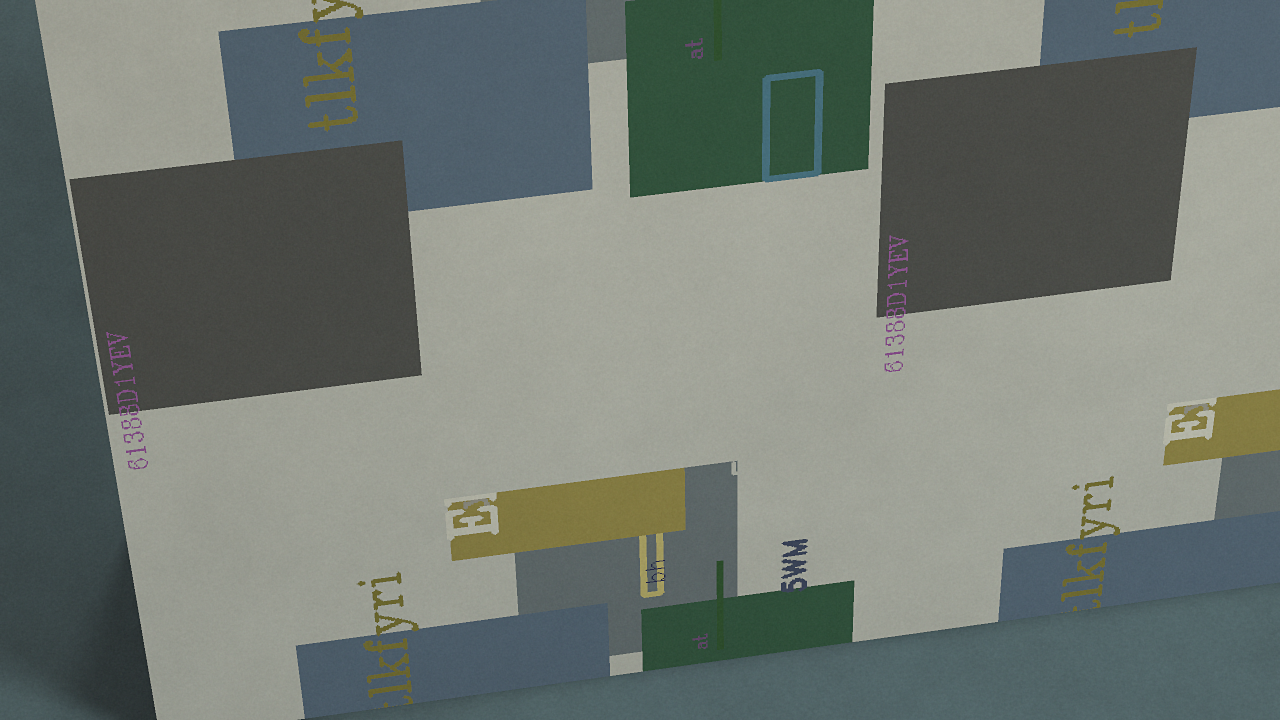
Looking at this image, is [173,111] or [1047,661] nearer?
[173,111]

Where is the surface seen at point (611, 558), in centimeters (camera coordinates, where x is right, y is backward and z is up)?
(-0.5, -52.3, -3.4)

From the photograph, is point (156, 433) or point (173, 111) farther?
point (156, 433)

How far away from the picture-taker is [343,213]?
468 mm

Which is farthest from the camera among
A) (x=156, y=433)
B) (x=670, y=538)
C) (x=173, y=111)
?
(x=670, y=538)

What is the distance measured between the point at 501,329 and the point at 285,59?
6.2 cm

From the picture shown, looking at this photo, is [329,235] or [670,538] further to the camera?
[670,538]

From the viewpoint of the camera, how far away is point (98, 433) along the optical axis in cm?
59.5

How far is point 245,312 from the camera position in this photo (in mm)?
477

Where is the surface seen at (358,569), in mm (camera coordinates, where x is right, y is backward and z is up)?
(-47, -514, -35)

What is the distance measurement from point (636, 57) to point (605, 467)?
80 millimetres

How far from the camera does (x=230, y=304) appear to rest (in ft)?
1.560

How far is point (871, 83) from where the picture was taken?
47.1 cm

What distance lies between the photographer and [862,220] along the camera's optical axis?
48.7 cm

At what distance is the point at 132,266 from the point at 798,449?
0.385 feet

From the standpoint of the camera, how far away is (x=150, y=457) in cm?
49.2

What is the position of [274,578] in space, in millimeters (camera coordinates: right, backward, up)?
(-61, -512, -36)

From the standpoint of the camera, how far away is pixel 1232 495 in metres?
0.540

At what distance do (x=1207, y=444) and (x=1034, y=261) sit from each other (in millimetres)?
56

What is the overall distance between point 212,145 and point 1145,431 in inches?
6.72

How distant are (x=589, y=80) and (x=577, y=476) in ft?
0.257

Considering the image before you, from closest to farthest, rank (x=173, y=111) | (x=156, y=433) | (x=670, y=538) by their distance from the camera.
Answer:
(x=173, y=111)
(x=156, y=433)
(x=670, y=538)

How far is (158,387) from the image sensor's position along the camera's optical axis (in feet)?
1.585
